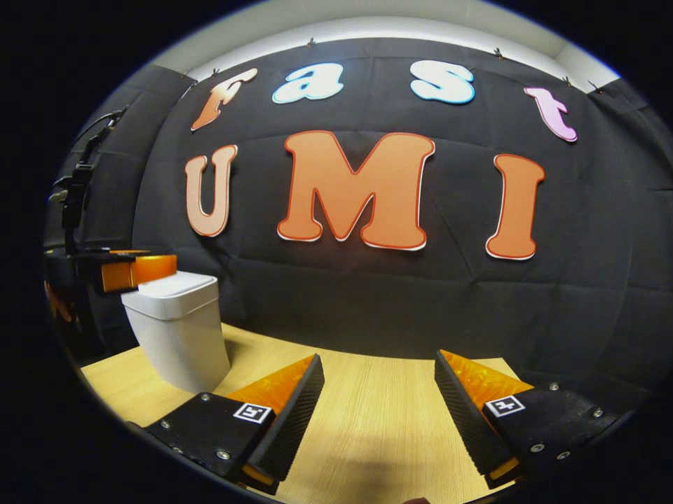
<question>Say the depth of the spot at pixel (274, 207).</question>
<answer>Approx. 54.4 centimetres</answer>
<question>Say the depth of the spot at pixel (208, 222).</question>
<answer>Approx. 59.4 centimetres</answer>
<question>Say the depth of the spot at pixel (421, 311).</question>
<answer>Approx. 50.6 centimetres</answer>
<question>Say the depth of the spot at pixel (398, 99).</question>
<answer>Approx. 43.3 centimetres</answer>
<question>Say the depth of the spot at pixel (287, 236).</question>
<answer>Approx. 54.4 centimetres</answer>
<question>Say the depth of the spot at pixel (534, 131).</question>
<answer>Approx. 33.8 centimetres</answer>
